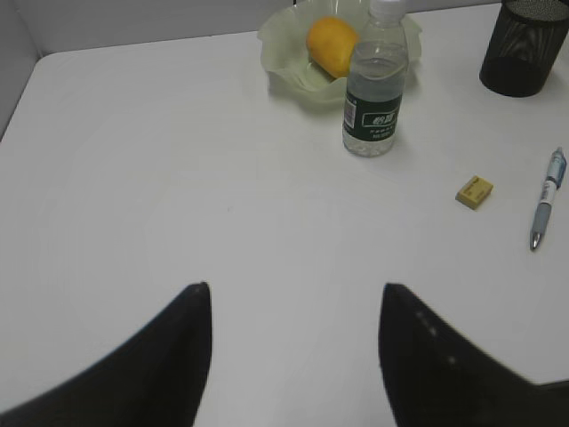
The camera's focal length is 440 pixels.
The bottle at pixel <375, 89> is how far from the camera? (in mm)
428
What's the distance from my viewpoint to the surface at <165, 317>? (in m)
0.10
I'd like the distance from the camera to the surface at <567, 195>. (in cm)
45
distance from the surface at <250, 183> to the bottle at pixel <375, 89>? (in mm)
163
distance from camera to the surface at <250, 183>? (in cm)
48
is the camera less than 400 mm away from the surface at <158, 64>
No
